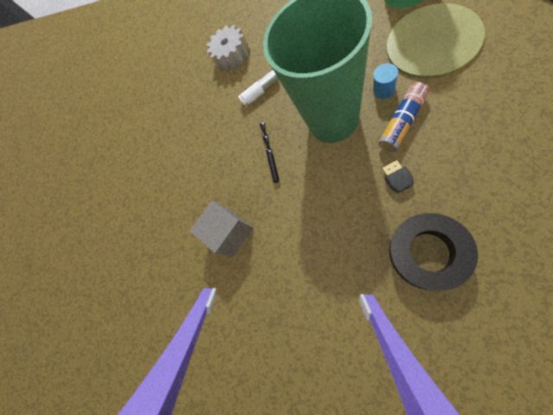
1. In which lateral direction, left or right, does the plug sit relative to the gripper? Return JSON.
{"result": "right"}
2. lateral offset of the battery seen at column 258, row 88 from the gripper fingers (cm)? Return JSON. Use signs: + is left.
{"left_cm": 3.1}
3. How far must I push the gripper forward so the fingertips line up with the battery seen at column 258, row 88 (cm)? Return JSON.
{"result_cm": 20.1}
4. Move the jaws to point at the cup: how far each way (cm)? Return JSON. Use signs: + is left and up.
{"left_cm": -2.7, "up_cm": 16.0}
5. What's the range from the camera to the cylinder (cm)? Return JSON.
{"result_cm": 25.9}
